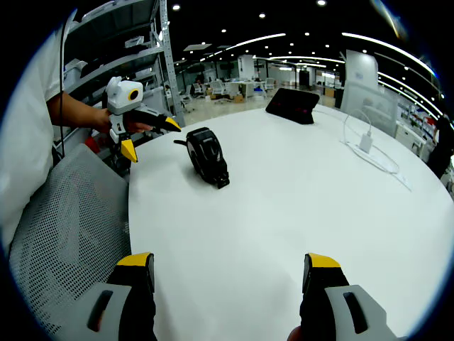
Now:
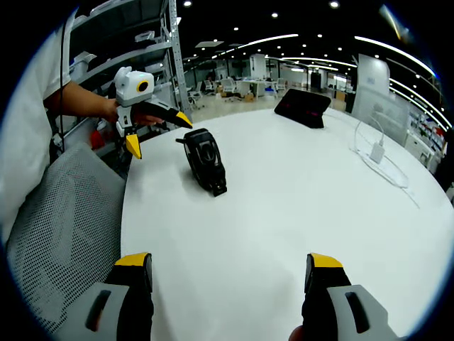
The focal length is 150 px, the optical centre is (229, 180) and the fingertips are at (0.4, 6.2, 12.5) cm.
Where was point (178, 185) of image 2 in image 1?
[181, 181]
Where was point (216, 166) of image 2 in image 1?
[218, 161]
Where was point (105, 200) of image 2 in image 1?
[109, 200]
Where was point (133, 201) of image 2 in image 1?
[138, 199]
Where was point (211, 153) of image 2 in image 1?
[214, 148]
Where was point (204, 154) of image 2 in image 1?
[208, 150]
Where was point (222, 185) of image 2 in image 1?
[225, 178]
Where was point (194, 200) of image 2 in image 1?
[198, 194]
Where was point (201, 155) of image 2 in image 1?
[205, 151]
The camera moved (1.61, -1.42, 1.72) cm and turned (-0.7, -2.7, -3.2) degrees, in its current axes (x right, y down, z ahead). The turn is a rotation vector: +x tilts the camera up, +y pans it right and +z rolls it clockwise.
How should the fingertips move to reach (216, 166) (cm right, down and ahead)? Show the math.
In image 1: (218, 161)
Lens distortion: too large to triangulate
Estimated depth ≈ 21.9 cm
Right of the camera = (x - centre x) * depth / focal length = (216 - 229) * 21.9 / 150 = -1.9 cm
Down from the camera = (y - centre y) * depth / focal length = (166 - 180) * 21.9 / 150 = -2.0 cm
From the fingertips = (right, down, depth) - fingertips = (-1.9, -2.0, 21.9) - (0.4, 6.2, 12.5) = (-2.3, -8.2, 9.4) cm
Is that point where the fingertips would close? no
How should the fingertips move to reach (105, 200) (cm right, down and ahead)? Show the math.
In image 1: (109, 200)
Lens distortion: too large to triangulate
Estimated depth ≈ 21.5 cm
Right of the camera ≈ -23.9 cm
Down from the camera ≈ 3.8 cm
From the fingertips = (right, down, depth) - fingertips = (-23.9, 3.8, 21.5) - (0.4, 6.2, 12.5) = (-24.3, -2.4, 9.0) cm
Is that point where the fingertips would close? no
